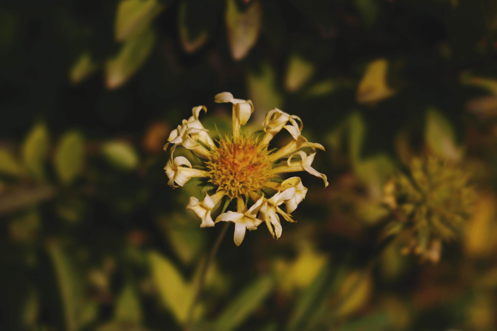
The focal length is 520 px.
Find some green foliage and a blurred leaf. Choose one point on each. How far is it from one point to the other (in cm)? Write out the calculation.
Green foliage: at (36, 151), depth ≈ 22.5 cm
Blurred leaf: at (171, 287), depth ≈ 21.9 cm
Offset in the image plane ≈ 8.3 cm
Depth offset = 22.5 - 21.9 = 0.6 cm
Total distance = √(offset in the image plane² + depth offset²) = √(8.3² + 0.6²) = 8.3 cm
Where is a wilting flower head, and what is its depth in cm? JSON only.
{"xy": [243, 167], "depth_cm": 15.9}
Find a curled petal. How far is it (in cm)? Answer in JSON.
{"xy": [297, 194], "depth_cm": 15.0}
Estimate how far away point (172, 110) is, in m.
0.225
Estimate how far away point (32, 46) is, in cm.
23.5
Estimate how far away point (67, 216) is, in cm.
23.3
